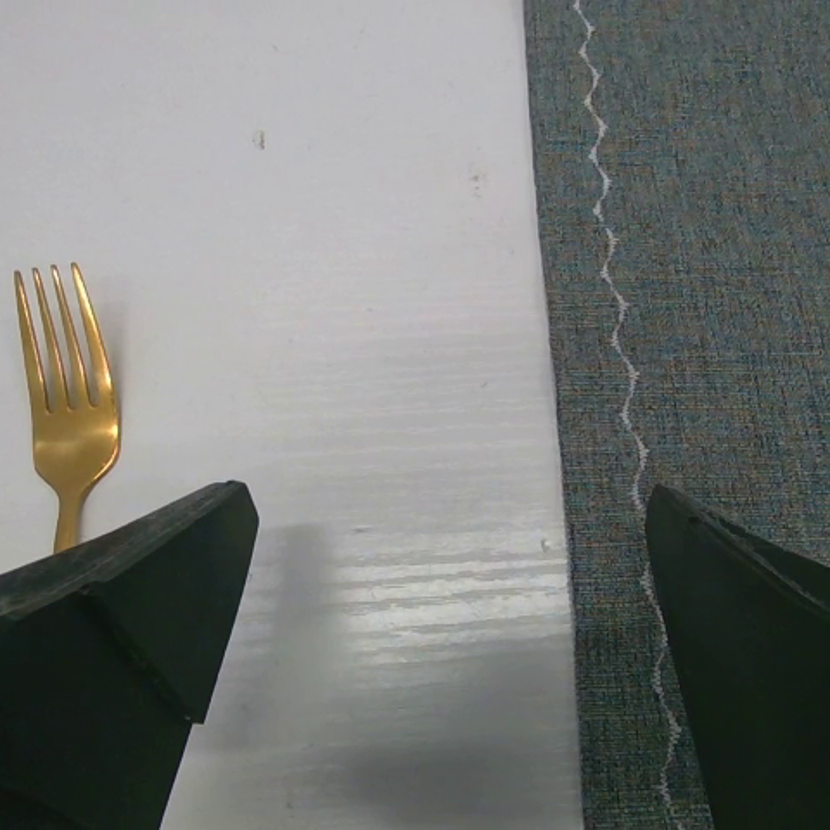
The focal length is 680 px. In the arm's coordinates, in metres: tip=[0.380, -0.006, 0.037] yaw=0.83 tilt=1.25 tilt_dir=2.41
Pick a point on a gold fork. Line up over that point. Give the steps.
Gold fork: pixel (76, 427)
Spot straight below the gripper: (454, 525)
Gap right in the image: about -0.106 m
Gap up in the image: about 0.026 m
Image right, in the arm's axes = (cos(yaw), sin(yaw)) = (cos(0.83), sin(0.83)) = (0.675, 0.738)
Image up, in the arm's axes = (-sin(yaw), cos(yaw)) = (-0.738, 0.675)
Move = gap right * image right + gap up * image up = -0.106 * (0.675, 0.738) + 0.026 * (-0.738, 0.675) = (-0.091, -0.061) m
Target = tip + move = (0.380, -0.006) + (-0.091, -0.061) = (0.289, -0.067) m
Distance to move = sqrt((-0.091)^2 + (-0.061)^2) = 0.110 m
Lined up already (within 0.02 m)? 0.110 >= 0.02, so no
